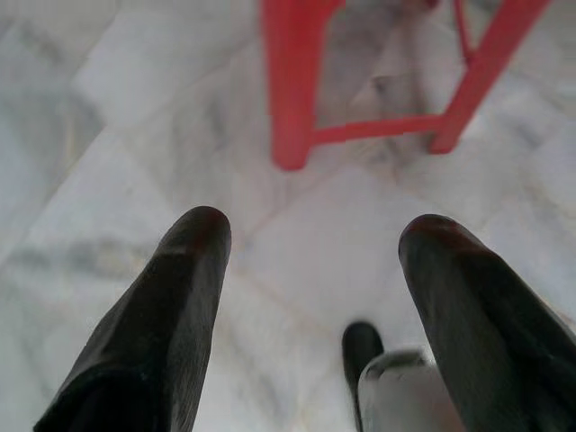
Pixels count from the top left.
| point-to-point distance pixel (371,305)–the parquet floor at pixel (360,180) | No parquet floor in this image |
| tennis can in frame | No |
